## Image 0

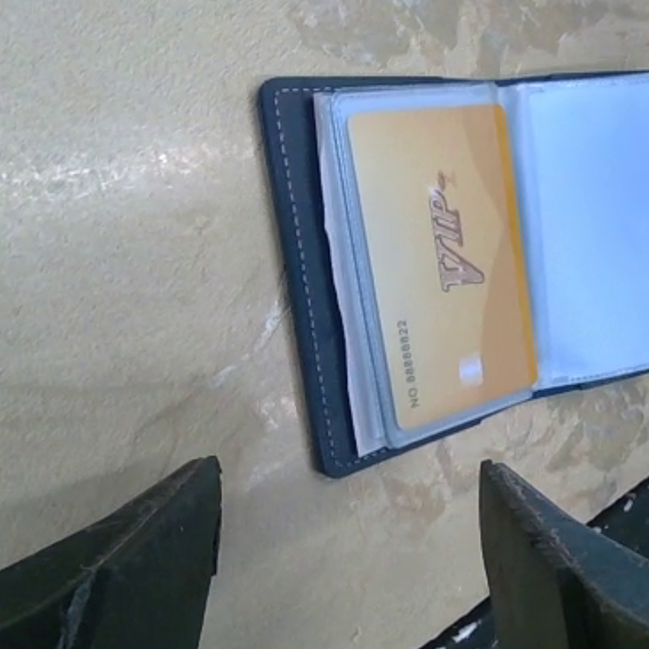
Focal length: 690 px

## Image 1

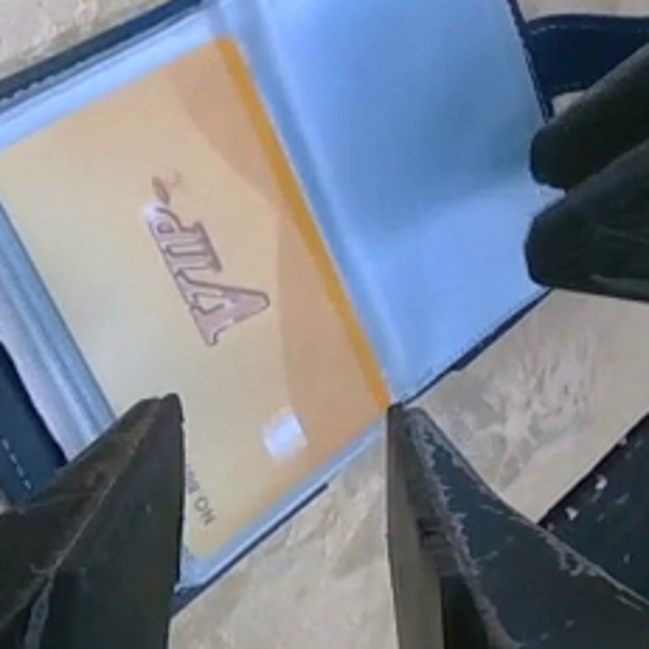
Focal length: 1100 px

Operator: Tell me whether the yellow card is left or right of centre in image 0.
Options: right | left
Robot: right
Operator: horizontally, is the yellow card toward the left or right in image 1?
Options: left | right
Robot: left
